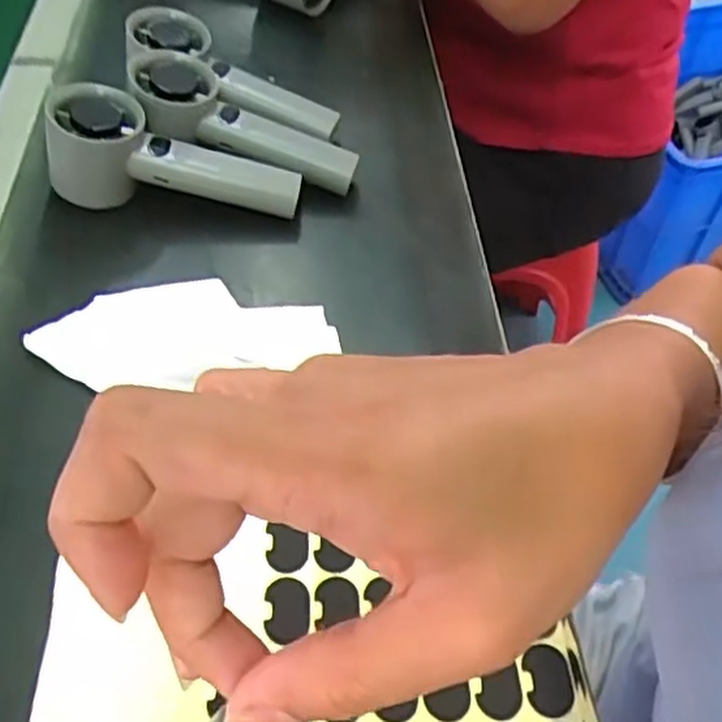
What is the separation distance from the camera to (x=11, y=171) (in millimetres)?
514

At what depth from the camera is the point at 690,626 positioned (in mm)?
200

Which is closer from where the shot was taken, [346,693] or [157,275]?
[346,693]

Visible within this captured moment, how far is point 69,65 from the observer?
572 mm

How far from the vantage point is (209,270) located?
0.472 m

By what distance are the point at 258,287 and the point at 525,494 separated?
1.104ft

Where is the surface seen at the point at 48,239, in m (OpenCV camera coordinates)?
(-0.194, -0.076, 0.476)

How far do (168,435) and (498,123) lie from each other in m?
0.720

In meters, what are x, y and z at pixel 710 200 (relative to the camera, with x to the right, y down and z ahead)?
(0.613, -0.282, 1.341)

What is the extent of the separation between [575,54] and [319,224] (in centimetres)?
36.1

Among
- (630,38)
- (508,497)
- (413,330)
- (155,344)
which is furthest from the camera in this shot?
(630,38)

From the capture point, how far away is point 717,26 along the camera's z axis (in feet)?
5.621

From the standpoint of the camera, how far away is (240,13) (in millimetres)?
658

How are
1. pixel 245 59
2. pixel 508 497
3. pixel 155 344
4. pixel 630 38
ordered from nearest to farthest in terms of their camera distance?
pixel 508 497 < pixel 155 344 < pixel 245 59 < pixel 630 38

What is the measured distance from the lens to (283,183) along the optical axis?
1.623 feet

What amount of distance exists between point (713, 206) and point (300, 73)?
98.2 cm

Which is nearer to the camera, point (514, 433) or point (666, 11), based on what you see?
point (514, 433)

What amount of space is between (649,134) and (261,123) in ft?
1.678

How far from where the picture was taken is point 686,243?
1.406 m

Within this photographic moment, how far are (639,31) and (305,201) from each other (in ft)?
1.432

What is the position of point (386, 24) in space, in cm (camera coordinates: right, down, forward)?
(2.2, -28.5, 64.9)

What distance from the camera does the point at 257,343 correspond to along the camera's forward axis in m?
0.425
